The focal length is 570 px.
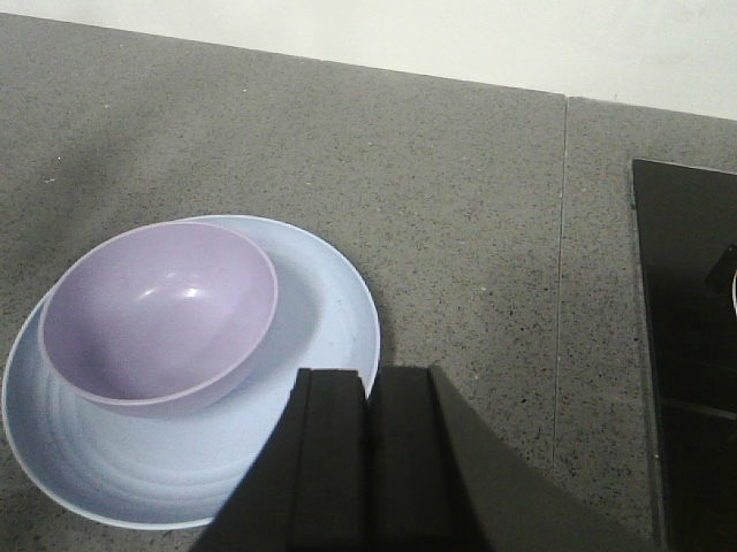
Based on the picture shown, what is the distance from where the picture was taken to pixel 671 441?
34.3 centimetres

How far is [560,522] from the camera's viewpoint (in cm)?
6.8

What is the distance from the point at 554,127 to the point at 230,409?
1.371 ft

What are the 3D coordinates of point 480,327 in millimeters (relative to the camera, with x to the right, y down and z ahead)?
(79, 49, 402)

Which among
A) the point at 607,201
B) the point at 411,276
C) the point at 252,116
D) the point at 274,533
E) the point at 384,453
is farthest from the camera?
the point at 252,116

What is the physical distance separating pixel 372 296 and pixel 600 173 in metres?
0.258

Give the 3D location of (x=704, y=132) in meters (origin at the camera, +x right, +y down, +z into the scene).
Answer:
(0.333, -0.124, 0.571)

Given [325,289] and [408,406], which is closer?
[408,406]

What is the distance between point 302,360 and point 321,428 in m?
0.282

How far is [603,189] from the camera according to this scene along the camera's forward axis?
1.673 feet

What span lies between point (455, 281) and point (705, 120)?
35.7 cm

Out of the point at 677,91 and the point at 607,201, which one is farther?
the point at 677,91

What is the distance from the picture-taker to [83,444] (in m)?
0.327

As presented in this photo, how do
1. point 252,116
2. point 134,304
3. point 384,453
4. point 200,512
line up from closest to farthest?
point 384,453 < point 200,512 < point 134,304 < point 252,116

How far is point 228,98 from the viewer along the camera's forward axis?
1.976 ft

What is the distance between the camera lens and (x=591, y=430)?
0.351 m

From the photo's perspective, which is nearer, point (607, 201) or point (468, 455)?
point (468, 455)

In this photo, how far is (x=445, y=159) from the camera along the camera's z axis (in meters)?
0.536

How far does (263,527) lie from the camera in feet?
0.227

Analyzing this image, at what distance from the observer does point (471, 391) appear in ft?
1.201

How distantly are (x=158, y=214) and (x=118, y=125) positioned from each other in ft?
0.481

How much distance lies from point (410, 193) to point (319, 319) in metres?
0.163

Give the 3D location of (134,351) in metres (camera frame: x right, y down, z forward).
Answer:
(-0.148, 0.060, 0.365)
